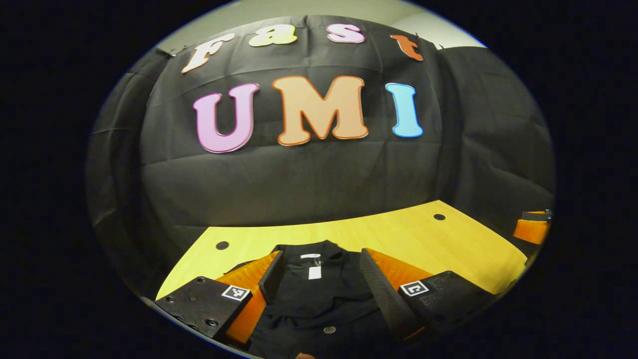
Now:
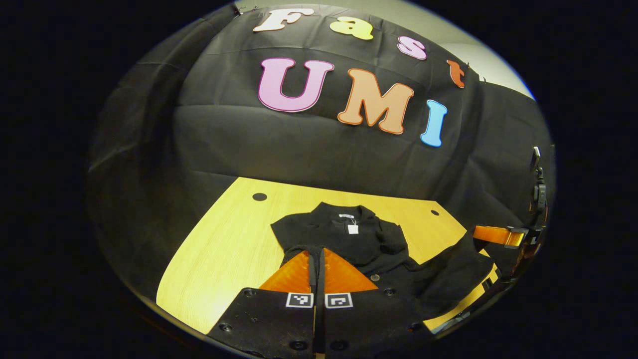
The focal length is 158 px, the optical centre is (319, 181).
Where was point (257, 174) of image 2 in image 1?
[224, 221]
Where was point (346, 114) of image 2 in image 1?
[287, 134]
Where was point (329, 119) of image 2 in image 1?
[273, 147]
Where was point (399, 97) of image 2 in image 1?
[346, 92]
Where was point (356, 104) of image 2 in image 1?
[295, 119]
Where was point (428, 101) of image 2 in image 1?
[388, 86]
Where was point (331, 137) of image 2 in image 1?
[282, 166]
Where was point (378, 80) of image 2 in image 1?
[312, 81]
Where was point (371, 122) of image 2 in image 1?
[322, 134]
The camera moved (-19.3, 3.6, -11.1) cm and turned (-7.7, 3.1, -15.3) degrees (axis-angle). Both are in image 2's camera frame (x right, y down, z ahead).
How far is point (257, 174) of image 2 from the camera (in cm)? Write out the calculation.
In image 1: (224, 221)
Lens distortion: too large to triangulate
Depth ≈ 68.3 cm
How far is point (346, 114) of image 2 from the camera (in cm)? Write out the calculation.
In image 1: (287, 134)
Lens distortion: too large to triangulate
Depth ≈ 61.4 cm
